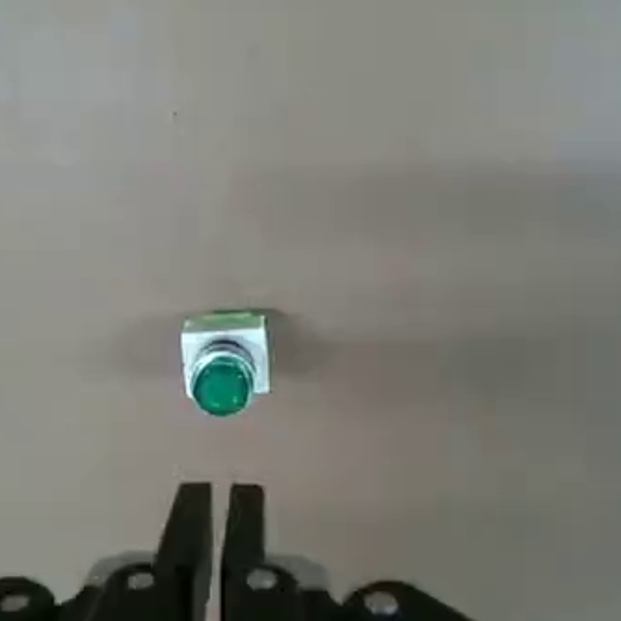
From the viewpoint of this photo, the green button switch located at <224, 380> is 286 millimetres away.
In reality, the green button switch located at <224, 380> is 24 millimetres wide.
